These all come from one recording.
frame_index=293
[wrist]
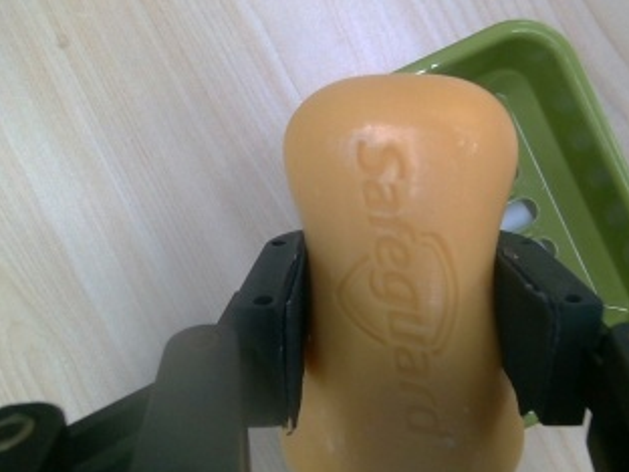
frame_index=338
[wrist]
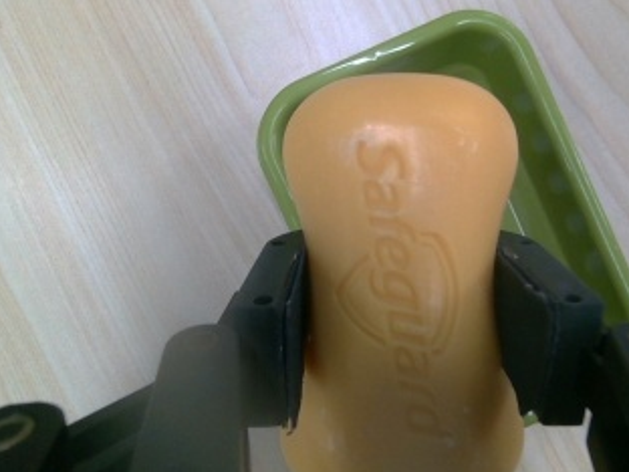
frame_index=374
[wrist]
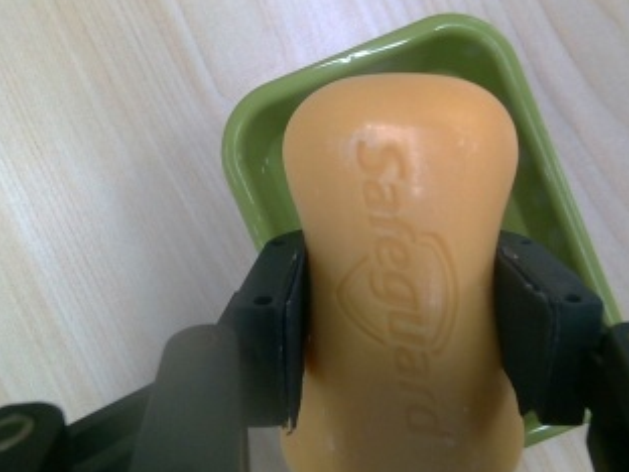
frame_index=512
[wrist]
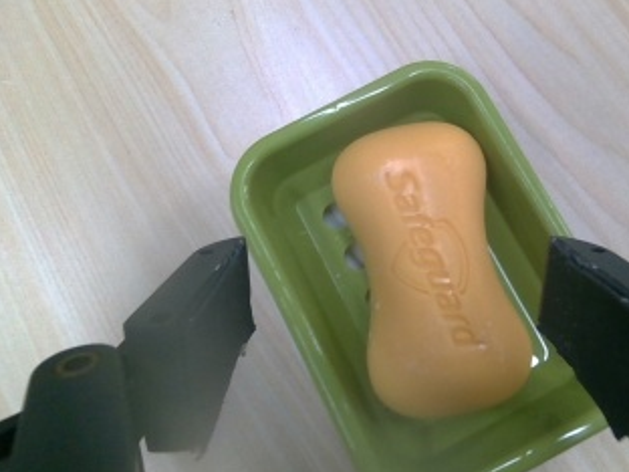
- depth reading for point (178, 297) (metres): 0.077
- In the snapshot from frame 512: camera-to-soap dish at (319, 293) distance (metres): 0.157
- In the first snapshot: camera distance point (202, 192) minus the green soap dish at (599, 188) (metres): 0.048
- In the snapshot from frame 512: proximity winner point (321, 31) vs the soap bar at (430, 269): soap bar at (430, 269)
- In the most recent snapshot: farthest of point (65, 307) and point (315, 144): point (65, 307)
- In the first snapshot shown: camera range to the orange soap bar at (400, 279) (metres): 0.078
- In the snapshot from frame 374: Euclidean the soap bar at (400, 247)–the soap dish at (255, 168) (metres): 0.071
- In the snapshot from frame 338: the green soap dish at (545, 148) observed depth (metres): 0.135
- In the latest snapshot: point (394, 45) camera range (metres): 0.185
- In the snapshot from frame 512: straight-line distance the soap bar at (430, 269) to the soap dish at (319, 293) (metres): 0.046
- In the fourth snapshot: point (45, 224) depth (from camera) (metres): 0.193
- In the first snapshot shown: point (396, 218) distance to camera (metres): 0.076
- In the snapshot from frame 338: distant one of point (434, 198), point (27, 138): point (27, 138)
